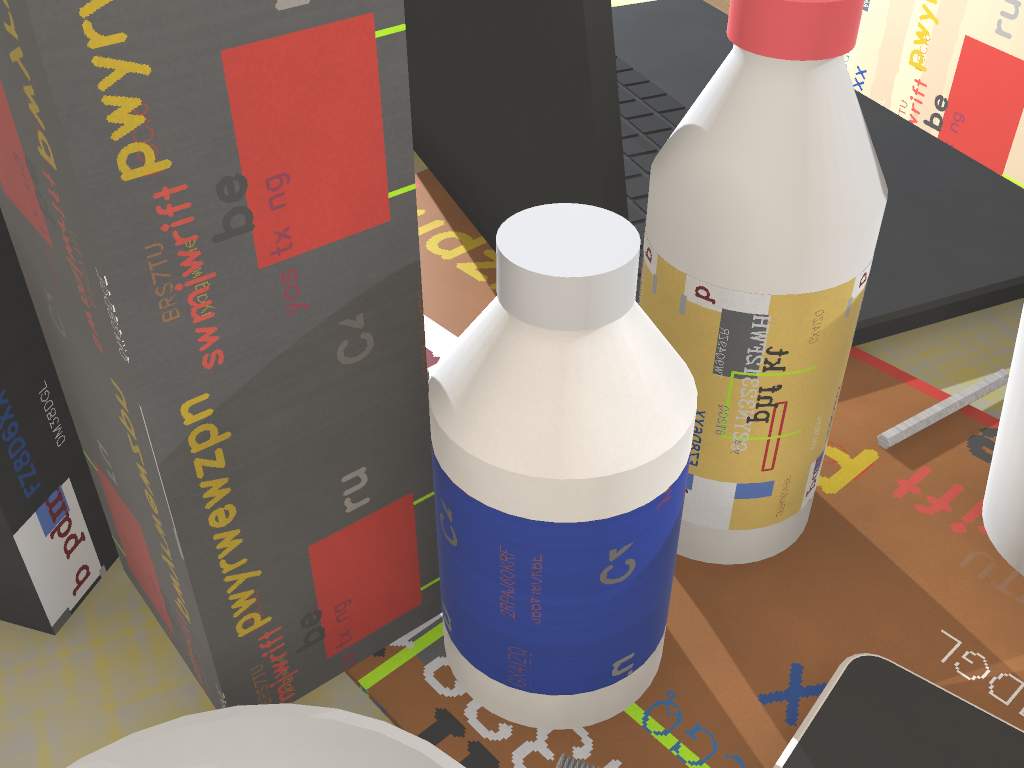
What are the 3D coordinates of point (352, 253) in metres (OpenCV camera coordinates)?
(-0.033, -0.027, 0.218)

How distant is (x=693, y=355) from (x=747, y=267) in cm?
3.2

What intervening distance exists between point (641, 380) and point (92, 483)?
0.17m

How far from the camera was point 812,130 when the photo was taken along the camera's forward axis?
0.24 metres

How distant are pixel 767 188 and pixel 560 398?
0.08 meters

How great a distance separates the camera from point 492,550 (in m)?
0.24

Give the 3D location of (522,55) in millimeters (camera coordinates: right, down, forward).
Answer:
(3, -104, 333)

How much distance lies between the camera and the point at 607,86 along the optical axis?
0.959 ft

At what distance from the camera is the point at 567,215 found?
226mm

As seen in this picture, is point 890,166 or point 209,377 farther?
point 890,166

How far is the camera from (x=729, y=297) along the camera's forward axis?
0.860 ft

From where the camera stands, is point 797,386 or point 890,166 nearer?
point 797,386

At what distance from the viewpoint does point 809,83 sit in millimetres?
242

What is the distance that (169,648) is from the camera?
0.980 ft

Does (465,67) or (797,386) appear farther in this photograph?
(465,67)

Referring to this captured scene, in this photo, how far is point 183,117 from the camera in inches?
7.07

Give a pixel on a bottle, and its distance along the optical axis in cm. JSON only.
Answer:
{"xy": [559, 475], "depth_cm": 21.9}

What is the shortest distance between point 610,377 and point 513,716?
0.11 m
